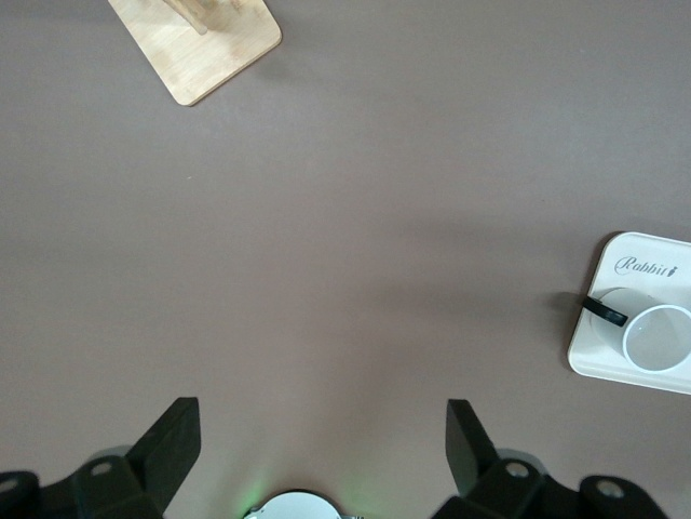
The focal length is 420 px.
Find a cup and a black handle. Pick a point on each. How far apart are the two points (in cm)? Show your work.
Cup: pixel (649, 330), depth ≈ 57.0 cm
Black handle: pixel (591, 303), depth ≈ 55.9 cm
Offset across the image ≈ 9.6 cm
Depth offset = 57.0 − 55.9 = 1.1 cm
Distance = √(offset across the image² + depth offset²) = √(9.6² + 1.1²) = 9.7 cm
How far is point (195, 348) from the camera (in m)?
0.63
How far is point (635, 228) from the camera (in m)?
0.58
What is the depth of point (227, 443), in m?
0.67
